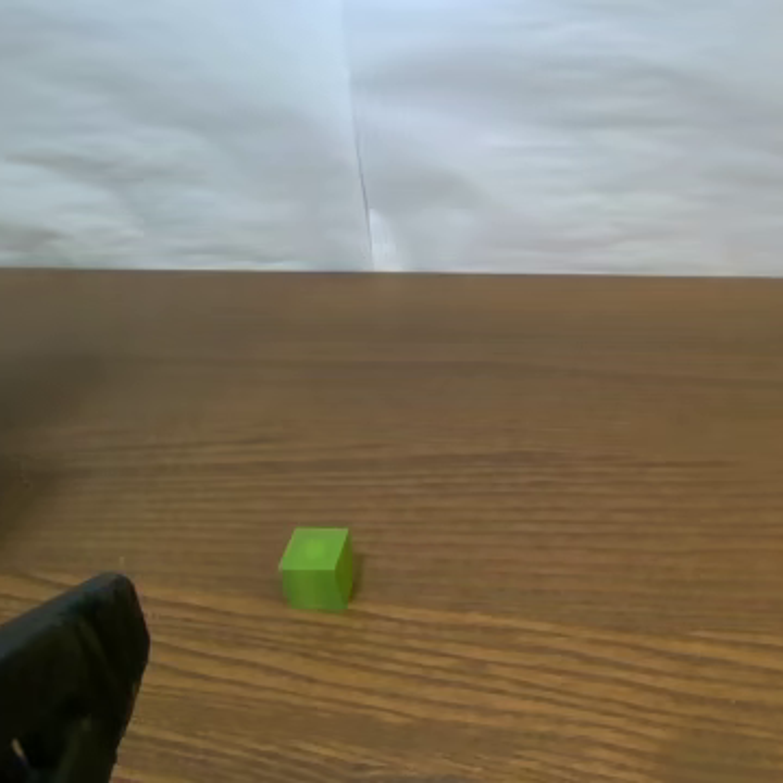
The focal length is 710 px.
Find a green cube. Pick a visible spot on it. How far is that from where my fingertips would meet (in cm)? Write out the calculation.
Where the fingertips would meet: pixel (490, 618), depth ≈ 9.9 cm
Green cube: pixel (314, 566), depth ≈ 32.1 cm
Forward = object depth - fingertip depth = 32.1 - 9.9 = 22.2 cm
Right of the fingertips ≈ -7.9 cm
Down from the fingertips ≈ 4.5 cm
Straight-line distance = sqrt(forward^2 + right^2 + down^2) = sqrt(22.2^2 + (-7.9)^2 + 4.5^2) = 24.0 cm
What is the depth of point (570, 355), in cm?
52.1
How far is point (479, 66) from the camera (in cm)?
56.0
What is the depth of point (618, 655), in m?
0.299
